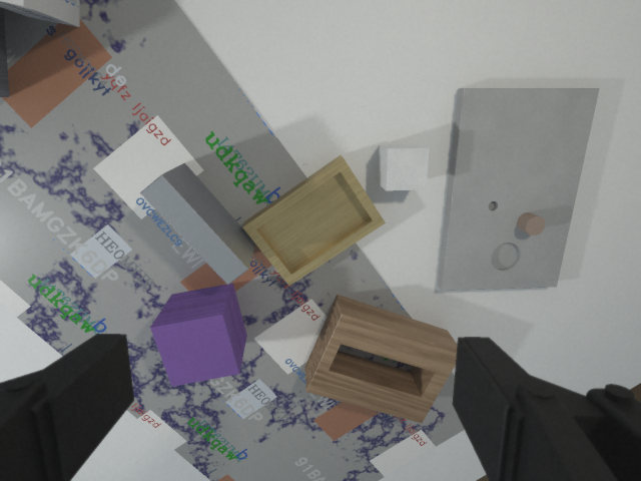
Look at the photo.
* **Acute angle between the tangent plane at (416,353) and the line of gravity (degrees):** 90
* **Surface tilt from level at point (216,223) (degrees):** 90
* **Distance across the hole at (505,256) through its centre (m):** 0.025
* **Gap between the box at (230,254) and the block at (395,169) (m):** 0.110
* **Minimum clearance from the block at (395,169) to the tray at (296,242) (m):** 0.012
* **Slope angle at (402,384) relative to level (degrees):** 90
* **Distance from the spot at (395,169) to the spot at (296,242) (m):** 0.096
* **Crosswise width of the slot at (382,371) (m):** 0.027
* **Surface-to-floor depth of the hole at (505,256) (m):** 0.004
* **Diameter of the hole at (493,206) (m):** 0.008
